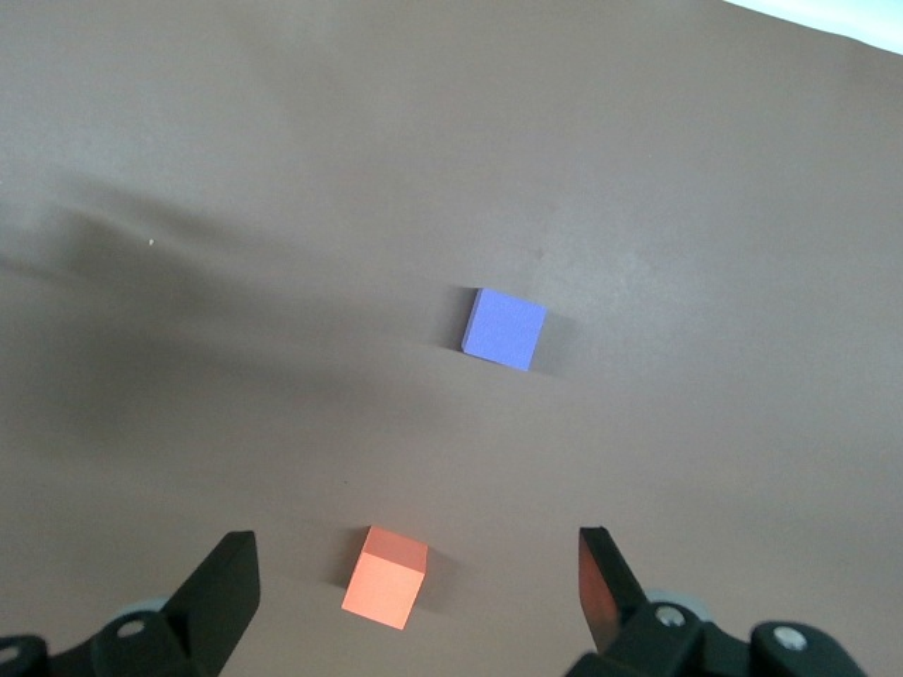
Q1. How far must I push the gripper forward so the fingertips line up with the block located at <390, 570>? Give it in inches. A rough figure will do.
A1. 13 inches

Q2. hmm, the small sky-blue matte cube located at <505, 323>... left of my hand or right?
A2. right

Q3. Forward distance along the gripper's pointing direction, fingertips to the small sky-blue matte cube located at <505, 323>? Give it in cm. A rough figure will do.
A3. 33 centimeters

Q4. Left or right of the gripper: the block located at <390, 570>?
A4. left

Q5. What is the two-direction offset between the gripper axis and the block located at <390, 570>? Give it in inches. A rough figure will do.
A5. left: 2 inches, then down: 8 inches

